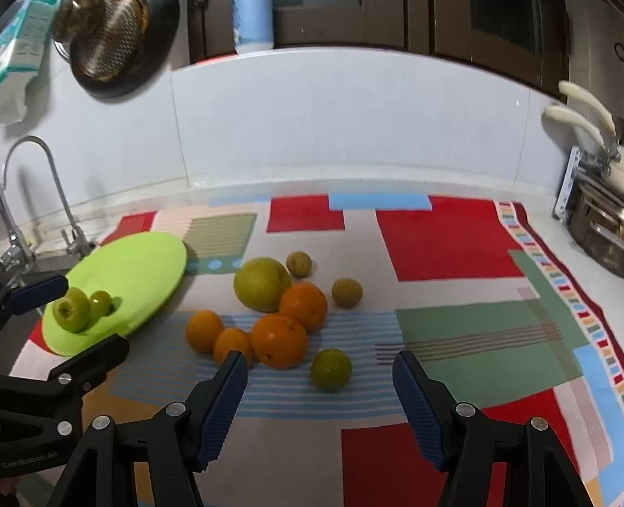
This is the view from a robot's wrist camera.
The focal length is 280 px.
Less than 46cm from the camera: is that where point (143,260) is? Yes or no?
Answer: yes
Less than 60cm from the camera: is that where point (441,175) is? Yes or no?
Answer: yes
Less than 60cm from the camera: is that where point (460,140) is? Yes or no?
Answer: yes
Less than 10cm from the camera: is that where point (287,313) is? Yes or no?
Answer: no
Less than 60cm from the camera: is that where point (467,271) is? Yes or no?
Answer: yes
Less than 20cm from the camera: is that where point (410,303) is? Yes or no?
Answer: no
